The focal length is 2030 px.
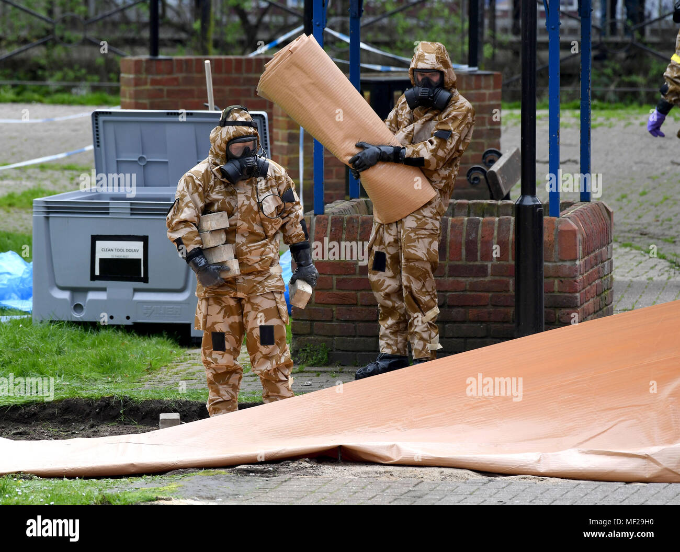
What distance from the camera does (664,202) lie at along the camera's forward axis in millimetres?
24047

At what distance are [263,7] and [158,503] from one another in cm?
3047

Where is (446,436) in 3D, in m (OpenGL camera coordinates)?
(0.49, -0.74, -9.31)

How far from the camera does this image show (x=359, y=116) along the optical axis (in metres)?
11.8

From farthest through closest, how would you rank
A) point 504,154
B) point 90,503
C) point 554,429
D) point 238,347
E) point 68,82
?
point 68,82 → point 504,154 → point 238,347 → point 554,429 → point 90,503

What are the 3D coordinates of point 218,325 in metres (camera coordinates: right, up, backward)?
(-0.66, -0.27, -11.03)

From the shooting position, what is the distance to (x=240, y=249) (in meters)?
11.0

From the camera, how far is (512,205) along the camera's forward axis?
15.0 meters

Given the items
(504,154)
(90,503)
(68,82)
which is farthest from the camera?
(68,82)

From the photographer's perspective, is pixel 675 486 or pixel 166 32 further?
pixel 166 32

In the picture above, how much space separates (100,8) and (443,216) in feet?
84.3

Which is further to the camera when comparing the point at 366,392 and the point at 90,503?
the point at 366,392

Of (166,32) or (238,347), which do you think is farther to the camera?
(166,32)

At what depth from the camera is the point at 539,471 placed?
8617 mm

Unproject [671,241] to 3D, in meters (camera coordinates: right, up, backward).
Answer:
(3.38, 0.35, -20.67)

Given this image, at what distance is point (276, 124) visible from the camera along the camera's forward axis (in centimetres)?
2259

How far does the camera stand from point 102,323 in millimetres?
15187

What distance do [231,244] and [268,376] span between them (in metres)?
0.76

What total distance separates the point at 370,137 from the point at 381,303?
3.56ft

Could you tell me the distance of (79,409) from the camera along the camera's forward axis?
38.8 feet

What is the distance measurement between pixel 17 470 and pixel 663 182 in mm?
17619

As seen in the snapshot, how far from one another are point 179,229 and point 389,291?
190 cm

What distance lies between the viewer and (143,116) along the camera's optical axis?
1612 centimetres
